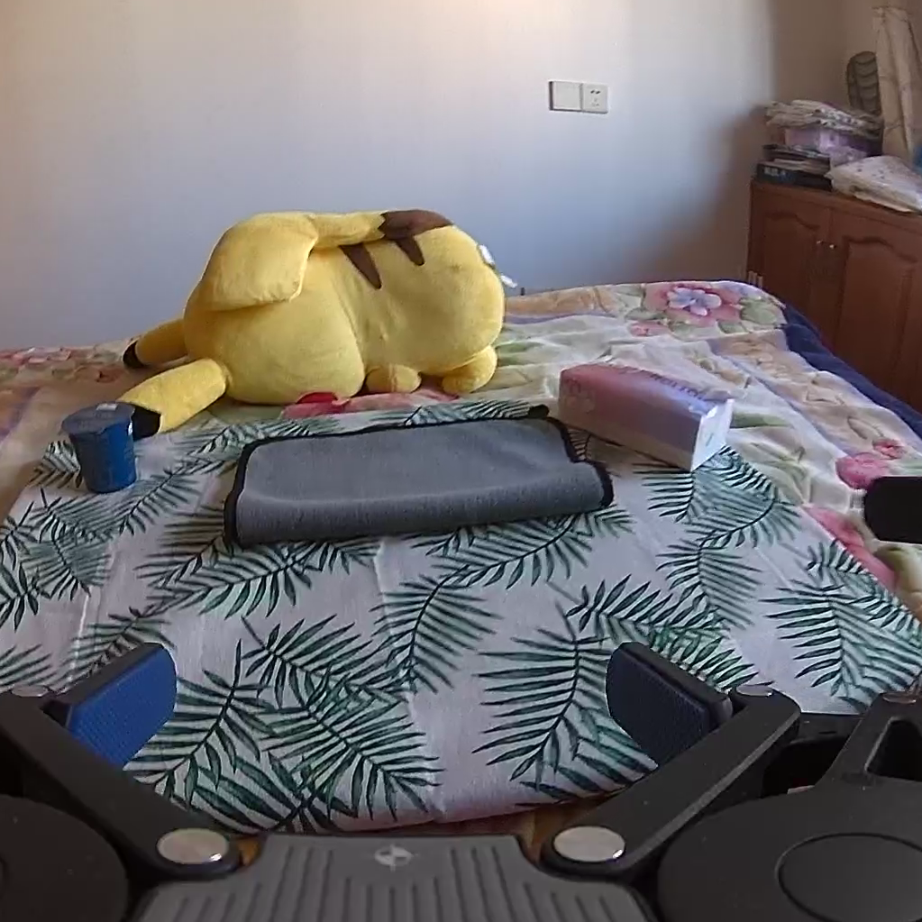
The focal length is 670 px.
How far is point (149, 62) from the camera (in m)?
1.34
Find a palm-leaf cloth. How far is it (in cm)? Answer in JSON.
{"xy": [389, 636], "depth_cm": 38.6}
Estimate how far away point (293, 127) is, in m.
1.49
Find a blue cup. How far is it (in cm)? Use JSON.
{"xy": [105, 446], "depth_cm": 53.1}
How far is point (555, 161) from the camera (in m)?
1.60
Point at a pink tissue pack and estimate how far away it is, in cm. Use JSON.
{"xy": [645, 415], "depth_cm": 56.5}
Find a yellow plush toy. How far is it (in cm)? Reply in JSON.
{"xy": [335, 319], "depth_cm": 72.9}
